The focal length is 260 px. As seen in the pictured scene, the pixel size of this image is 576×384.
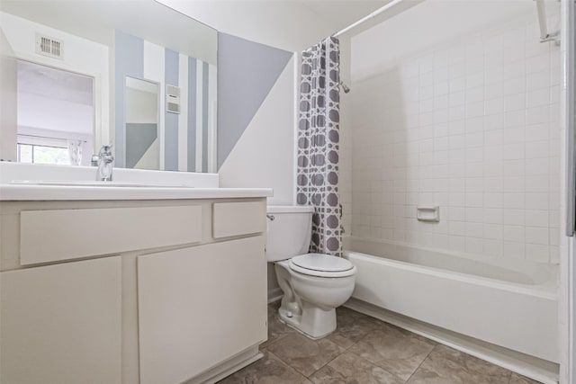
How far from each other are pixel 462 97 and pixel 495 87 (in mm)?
193

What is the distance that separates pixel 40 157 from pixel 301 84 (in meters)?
1.65

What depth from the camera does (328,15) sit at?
2.26 m

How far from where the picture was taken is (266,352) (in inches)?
51.1

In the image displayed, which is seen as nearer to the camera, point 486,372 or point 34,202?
point 34,202

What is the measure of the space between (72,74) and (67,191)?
84 centimetres

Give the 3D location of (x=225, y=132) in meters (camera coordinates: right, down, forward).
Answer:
(-0.41, -0.39, 1.70)

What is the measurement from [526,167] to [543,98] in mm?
420

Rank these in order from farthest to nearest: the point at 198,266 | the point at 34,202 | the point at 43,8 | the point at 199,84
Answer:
1. the point at 199,84
2. the point at 43,8
3. the point at 198,266
4. the point at 34,202

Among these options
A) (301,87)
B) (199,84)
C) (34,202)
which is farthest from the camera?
(301,87)

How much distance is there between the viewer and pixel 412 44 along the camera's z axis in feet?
7.03

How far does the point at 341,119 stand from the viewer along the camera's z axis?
2.50 meters

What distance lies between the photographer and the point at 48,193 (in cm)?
66

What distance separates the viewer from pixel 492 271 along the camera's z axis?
66.5 inches

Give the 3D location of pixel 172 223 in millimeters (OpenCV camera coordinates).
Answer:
(-394, 107, 881)

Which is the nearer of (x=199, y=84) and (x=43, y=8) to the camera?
(x=43, y=8)

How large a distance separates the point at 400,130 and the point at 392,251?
103cm

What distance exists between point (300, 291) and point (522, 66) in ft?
6.44

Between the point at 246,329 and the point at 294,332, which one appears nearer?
the point at 246,329

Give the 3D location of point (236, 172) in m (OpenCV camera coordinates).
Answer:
(-0.35, -0.13, 1.75)

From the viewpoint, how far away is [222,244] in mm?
1021

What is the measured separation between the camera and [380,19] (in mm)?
2264

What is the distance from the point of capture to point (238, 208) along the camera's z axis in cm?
107
